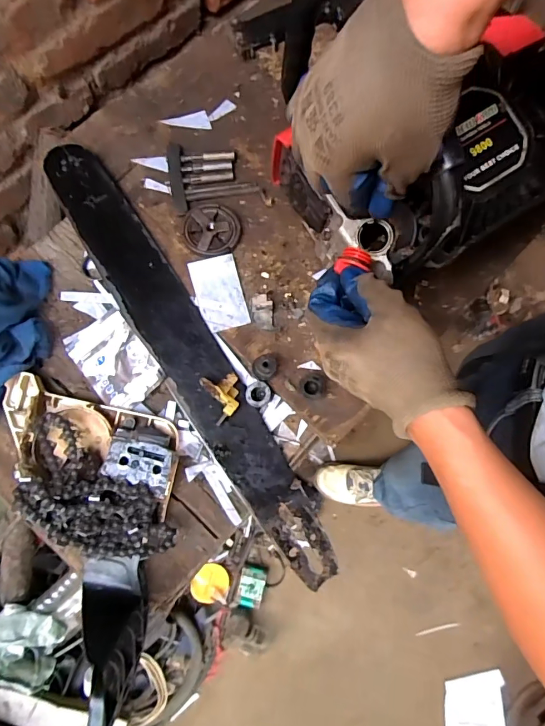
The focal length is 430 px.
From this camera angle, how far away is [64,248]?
1.623 feet

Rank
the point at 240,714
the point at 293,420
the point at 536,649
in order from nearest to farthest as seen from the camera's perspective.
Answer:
the point at 536,649 → the point at 293,420 → the point at 240,714

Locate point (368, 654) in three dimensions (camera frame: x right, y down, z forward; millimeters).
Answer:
(249, 750, 1119)

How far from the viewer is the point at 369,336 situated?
0.297 metres

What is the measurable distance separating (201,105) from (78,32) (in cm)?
24.4

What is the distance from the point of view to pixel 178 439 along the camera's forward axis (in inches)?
17.23

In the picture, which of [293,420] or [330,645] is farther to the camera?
[330,645]

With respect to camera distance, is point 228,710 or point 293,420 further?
point 228,710

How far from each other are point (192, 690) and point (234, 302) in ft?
3.518

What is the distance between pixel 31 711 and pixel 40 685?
3.92 inches

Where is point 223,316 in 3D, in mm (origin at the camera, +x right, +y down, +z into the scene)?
(-53, -50, 469)

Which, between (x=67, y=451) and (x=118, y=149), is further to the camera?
(x=118, y=149)

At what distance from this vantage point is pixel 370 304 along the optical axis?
30.7cm

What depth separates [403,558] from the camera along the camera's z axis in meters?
1.185

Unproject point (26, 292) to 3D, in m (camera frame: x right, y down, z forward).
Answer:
(-0.252, -0.073, 0.446)

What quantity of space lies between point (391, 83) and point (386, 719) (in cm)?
137.7

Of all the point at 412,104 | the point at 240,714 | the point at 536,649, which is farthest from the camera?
the point at 240,714

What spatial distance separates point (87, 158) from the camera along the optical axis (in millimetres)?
498

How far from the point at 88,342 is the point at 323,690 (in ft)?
3.628

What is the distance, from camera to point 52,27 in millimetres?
577

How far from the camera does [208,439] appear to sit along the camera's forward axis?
0.436 m

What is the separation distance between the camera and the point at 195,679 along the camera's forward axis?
3.546ft

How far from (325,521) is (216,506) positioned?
0.842 meters
